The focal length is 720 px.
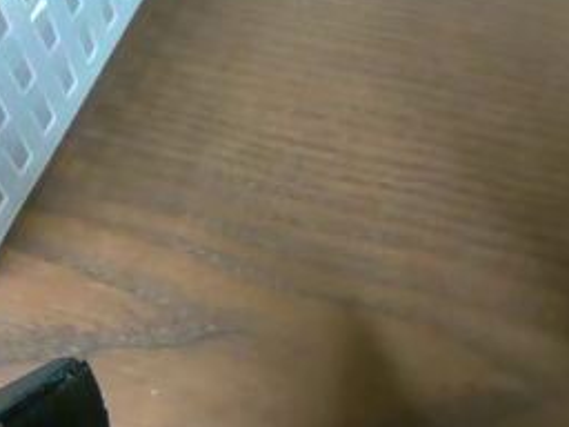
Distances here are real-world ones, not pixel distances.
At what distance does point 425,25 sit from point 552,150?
0.213 ft

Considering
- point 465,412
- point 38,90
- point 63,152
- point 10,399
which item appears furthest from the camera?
point 63,152

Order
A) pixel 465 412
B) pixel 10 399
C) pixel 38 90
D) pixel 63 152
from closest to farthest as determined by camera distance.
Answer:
pixel 10 399, pixel 465 412, pixel 38 90, pixel 63 152

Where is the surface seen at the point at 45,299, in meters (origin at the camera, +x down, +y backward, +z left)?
(0.022, -0.213, 0.062)

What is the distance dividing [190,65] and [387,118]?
0.223 feet

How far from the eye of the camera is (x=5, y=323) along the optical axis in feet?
0.692

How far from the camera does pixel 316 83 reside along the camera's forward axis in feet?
0.786

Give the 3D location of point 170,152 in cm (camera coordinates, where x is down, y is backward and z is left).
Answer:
(-1.9, -23.2, 3.4)

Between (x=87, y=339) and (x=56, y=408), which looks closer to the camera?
(x=56, y=408)

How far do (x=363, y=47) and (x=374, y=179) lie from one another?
5.2 centimetres

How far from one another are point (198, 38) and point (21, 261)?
0.090 metres

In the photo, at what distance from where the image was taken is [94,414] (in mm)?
109

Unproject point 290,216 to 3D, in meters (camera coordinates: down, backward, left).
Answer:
(0.001, -0.219, -0.003)

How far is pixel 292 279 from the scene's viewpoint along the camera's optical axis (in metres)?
0.210

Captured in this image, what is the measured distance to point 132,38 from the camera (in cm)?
25.3

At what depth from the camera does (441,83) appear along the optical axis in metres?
0.236

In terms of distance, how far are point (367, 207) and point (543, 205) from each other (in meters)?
0.054

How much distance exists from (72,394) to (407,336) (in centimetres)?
11.5

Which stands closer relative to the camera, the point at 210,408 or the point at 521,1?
the point at 210,408

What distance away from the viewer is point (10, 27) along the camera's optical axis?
0.192 meters

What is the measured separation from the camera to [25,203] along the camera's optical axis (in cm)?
22.7

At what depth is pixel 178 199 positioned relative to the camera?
22.4 cm

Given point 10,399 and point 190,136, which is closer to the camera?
point 10,399
